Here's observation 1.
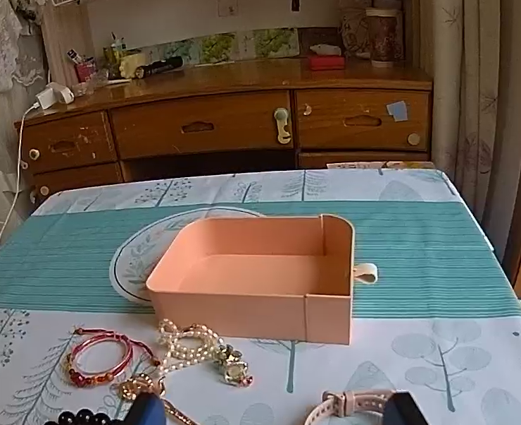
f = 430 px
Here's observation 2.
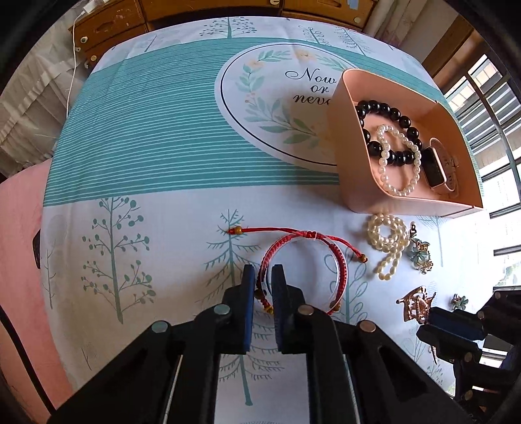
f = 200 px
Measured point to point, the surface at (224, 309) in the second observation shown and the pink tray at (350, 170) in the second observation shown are 122 mm apart.
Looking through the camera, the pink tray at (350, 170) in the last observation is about 132 mm away.
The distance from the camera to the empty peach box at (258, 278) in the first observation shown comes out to 424 mm.
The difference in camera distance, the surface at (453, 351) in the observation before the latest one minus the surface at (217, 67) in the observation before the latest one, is -1103 mm.
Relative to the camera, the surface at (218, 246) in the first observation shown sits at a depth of 467 mm.
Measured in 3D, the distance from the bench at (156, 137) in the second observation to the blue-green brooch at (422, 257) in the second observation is 264 mm.
